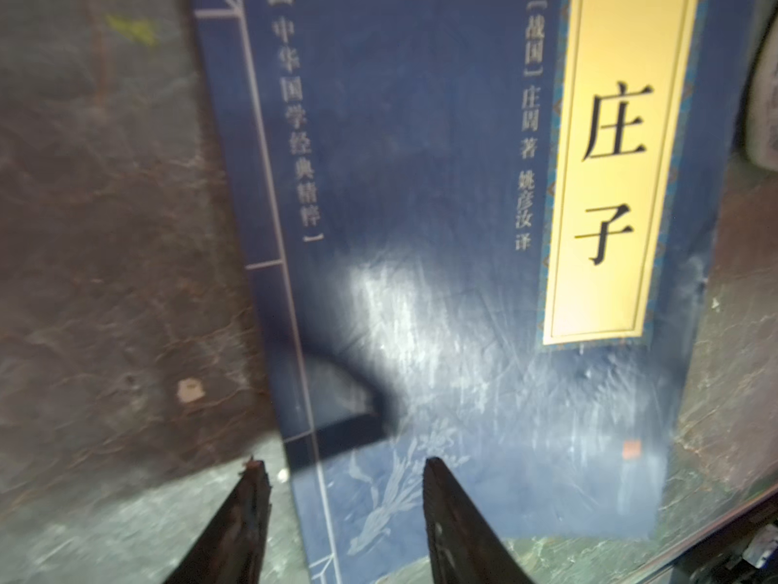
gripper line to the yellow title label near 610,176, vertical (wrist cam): up: 73 millimetres
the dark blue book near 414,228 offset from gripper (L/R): right: 19 millimetres
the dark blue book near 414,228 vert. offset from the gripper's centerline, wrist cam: up: 61 millimetres
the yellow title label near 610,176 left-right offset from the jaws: right: 76 millimetres
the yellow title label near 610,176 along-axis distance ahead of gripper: 35 millimetres
